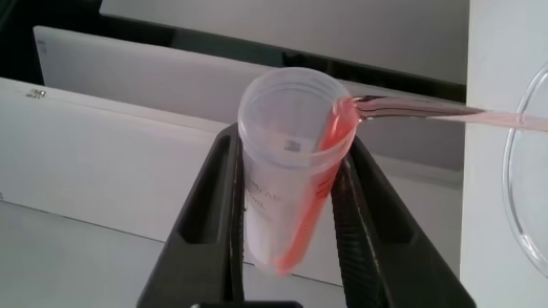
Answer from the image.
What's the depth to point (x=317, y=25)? From where the picture was taken, point (x=317, y=25) is about 1421 millimeters away.
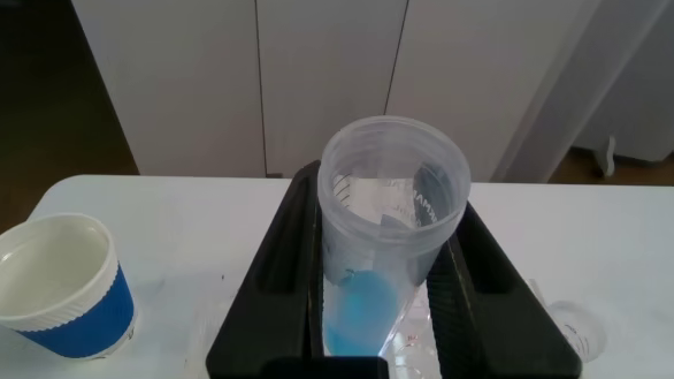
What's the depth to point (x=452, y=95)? From where the picture was taken, point (x=452, y=95) is about 1011 millimeters away.
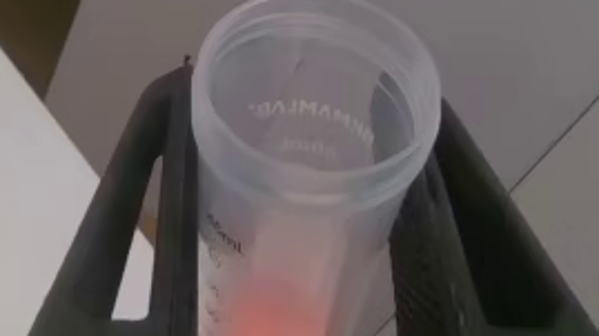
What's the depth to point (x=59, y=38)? From where the picture was taken, point (x=59, y=38) is about 1831 millimeters away.
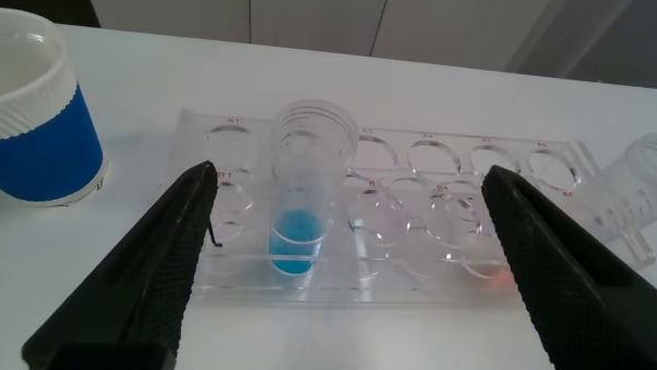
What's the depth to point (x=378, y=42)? From where the picture was taken, point (x=378, y=42) is about 1106 millimeters away.
